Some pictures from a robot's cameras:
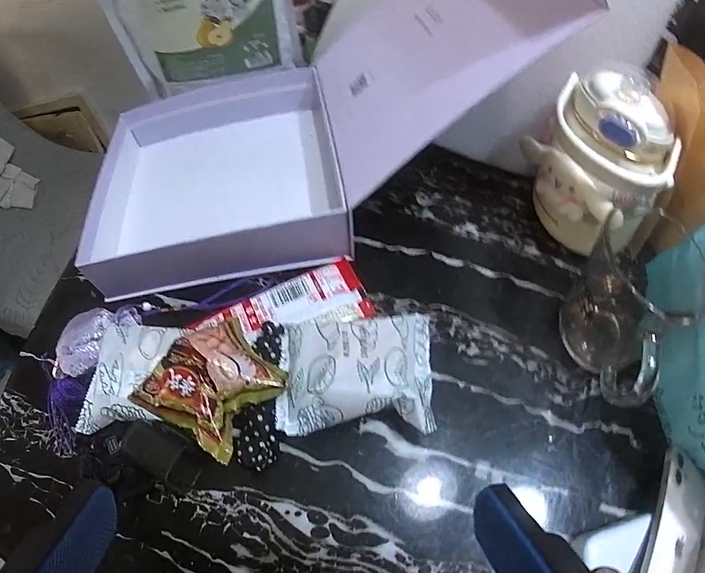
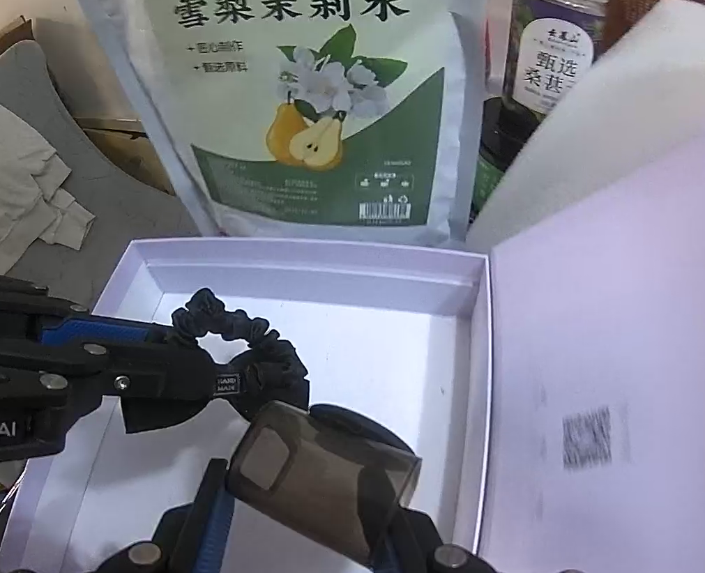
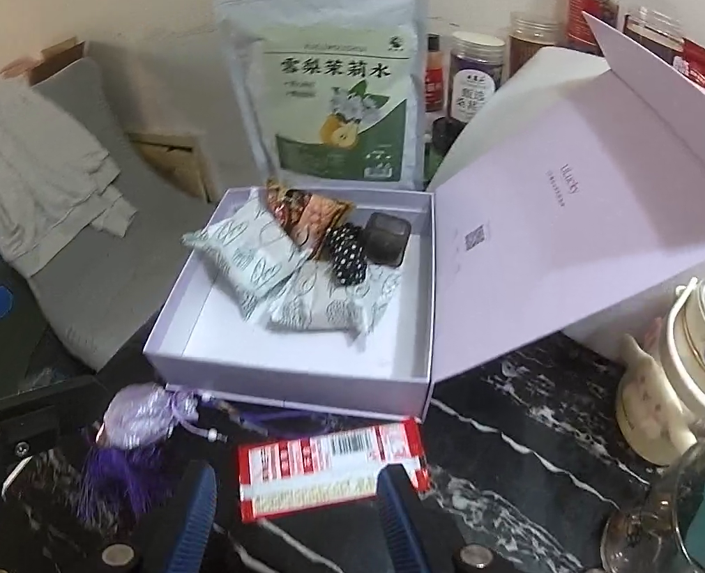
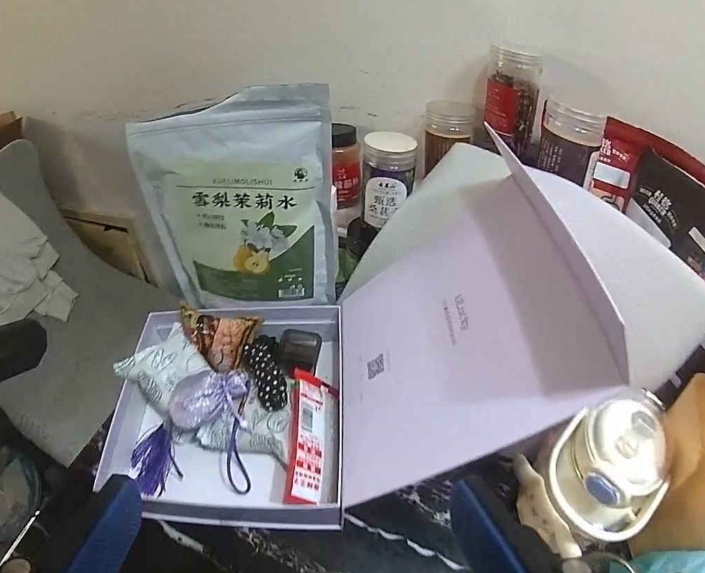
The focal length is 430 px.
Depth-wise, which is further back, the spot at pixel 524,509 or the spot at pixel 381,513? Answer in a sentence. Of the spot at pixel 524,509 and the spot at pixel 381,513, the camera is farther from the spot at pixel 381,513.
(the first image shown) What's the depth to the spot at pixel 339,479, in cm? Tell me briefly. The spot at pixel 339,479 sits 26.1 centimeters from the camera.
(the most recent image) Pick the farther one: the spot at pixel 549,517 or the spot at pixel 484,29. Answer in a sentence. From the camera's viewpoint, the farther of the spot at pixel 549,517 and the spot at pixel 484,29 is the spot at pixel 484,29.
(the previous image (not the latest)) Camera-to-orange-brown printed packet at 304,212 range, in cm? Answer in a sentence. The distance from the camera to the orange-brown printed packet at 304,212 is 40.7 centimeters.
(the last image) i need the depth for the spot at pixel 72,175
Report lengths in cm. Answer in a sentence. From the lens, the spot at pixel 72,175 is about 89.7 centimeters away.
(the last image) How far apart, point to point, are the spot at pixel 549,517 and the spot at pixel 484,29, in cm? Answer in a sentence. A straight line from the spot at pixel 549,517 to the spot at pixel 484,29 would be 48.3 centimeters long.
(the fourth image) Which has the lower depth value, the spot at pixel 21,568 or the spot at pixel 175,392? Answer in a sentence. In the depth comparison of the spot at pixel 21,568 and the spot at pixel 175,392, the closer one is the spot at pixel 21,568.
